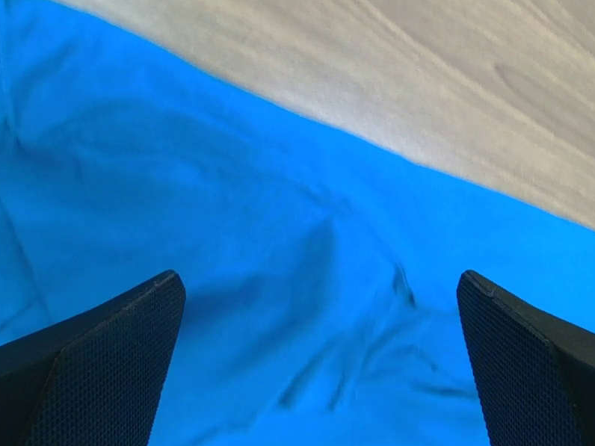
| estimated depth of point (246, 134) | 21.9 cm. |
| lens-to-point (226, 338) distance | 23.6 cm. |
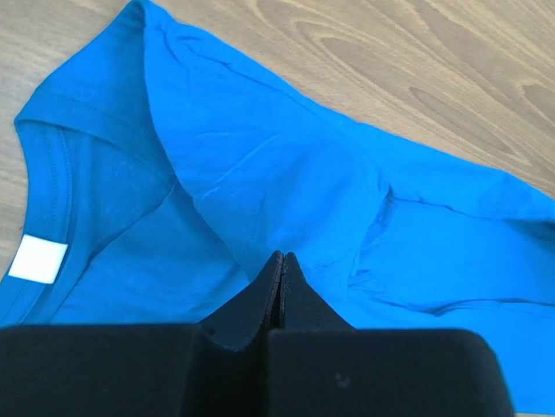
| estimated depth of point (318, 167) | 27.2 cm. |
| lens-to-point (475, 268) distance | 38.2 cm. |
